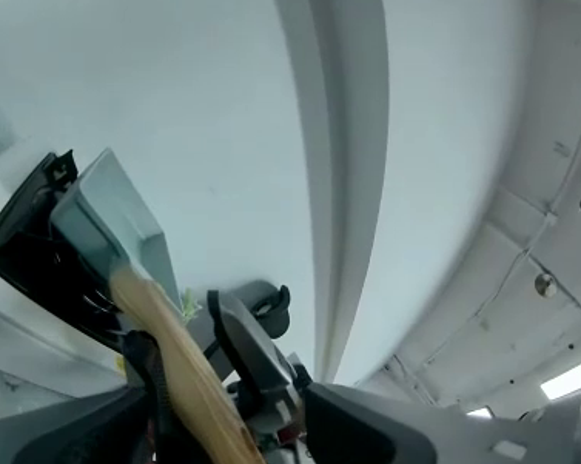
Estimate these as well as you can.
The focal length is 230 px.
Range to the spot at pixel (288, 96)? Give it in cm. Digits only. 53.9
Can you estimate how far the spot at pixel (85, 239) is from the spot at pixel (382, 268)? Give it in cm. Digits only. 104.3
Please tell me the depth of the spot at pixel (85, 239) as seen from the camera. Give it in cm. Digits only. 12.4
Is the spot at pixel (182, 245) further away from the camera than the spot at pixel (239, 82)? Reply YES or NO. YES
Calculate the distance from the spot at pixel (120, 372) to the spot at pixel (239, 82). Give it in cm. Digits only. 54.1
At what distance from the camera does the spot at pixel (120, 372) appear? Give it in cm. Digits only. 13.2
Between the spot at pixel (204, 133) and the spot at pixel (382, 268), which is at greater depth? spot at pixel (382, 268)
How far apart, point to point, are the spot at pixel (288, 96) and the spot at pixel (204, 133)? Give it in cm. Digits only. 22.2
